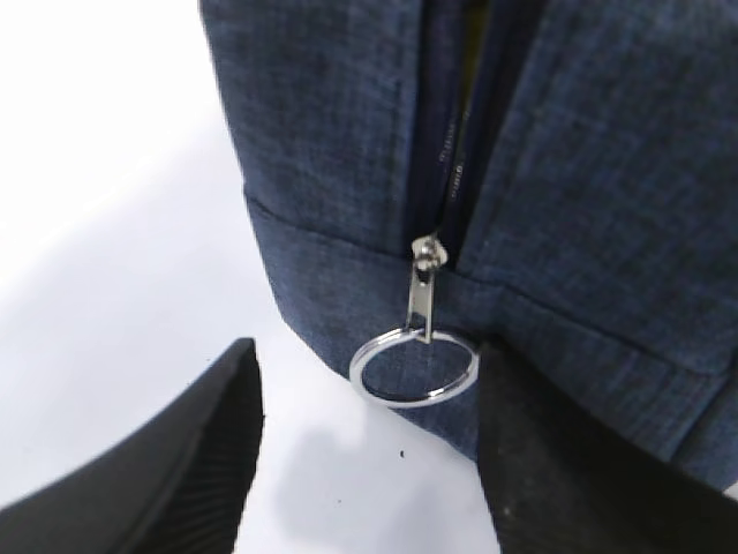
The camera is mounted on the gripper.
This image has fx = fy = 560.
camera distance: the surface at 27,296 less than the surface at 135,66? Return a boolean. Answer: true
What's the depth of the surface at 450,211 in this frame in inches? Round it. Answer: 4
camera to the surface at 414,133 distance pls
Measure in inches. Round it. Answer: 3
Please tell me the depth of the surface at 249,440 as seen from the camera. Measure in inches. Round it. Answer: 4
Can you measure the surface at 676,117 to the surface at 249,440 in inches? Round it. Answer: 3
